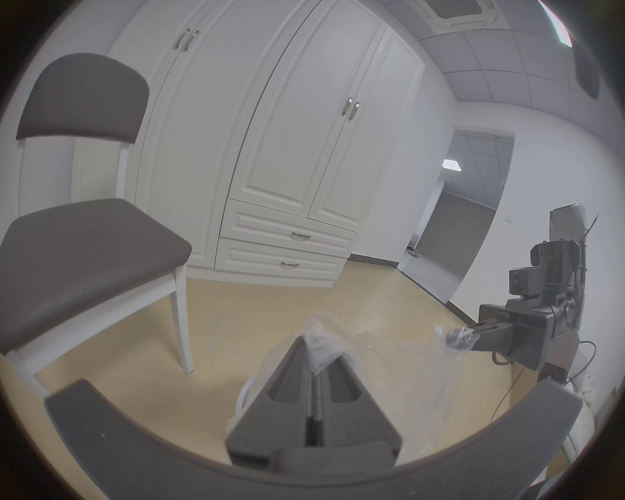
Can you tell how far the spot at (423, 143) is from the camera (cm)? approximately 161.5 centimeters
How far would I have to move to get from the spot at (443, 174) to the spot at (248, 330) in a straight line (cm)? approximately 651.7 centimeters
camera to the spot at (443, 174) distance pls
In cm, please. approximately 433.8 centimeters
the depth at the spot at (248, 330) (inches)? approximately 25.0 inches
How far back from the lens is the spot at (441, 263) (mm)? approximately 4941 millimeters
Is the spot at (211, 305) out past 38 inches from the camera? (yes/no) no
